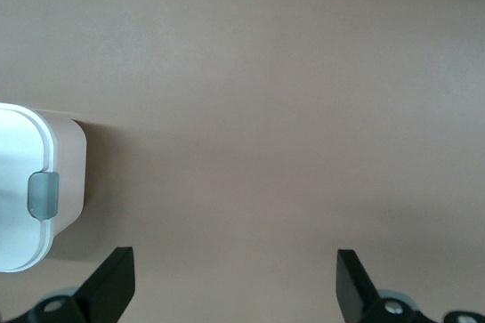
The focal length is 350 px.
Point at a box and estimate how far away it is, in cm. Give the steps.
Position in the image: (29, 153)
Edges: (30, 109), (30, 266)
Apparent span = 266 - 109 = 157 px
Real span ~ 21.9 cm
Distance = focal length * real span / apparent span = 350 * 21.9 / 157 = 48.8 cm
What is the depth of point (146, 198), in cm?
61.7
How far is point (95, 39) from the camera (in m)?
0.598
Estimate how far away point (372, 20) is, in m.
0.583
